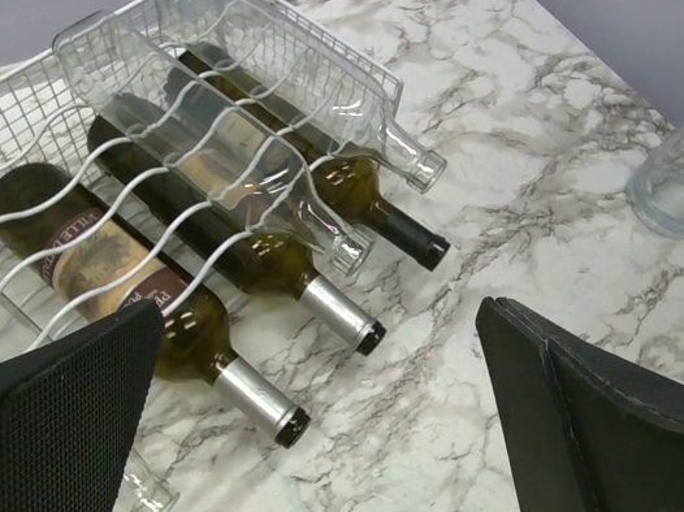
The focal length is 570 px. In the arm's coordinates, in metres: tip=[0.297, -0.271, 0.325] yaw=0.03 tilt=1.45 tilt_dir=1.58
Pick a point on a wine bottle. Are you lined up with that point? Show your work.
Wine bottle: at (345, 177)
Spot straight below the gripper: (272, 497)
Gap right in the picture ≈ 0.042 m
Gap up in the picture ≈ 0.237 m
Picture right, in the arm's axes = (cos(yaw), sin(yaw)) = (cos(0.03), sin(0.03)) = (1.000, 0.030)
Picture up, in the arm's axes = (-sin(yaw), cos(yaw)) = (-0.030, 1.000)
Move = gap right × picture right + gap up × picture up = 0.042 × (1.000, 0.030) + 0.237 × (-0.030, 1.000) = (0.035, 0.238) m
Target = tip + move = (0.297, -0.271) + (0.035, 0.238) = (0.332, -0.033) m
Length of the move = √(0.035² + 0.238²) = 0.241 m
Lined up (within 0.02 m)? 0.241 ≥ 0.02, so no
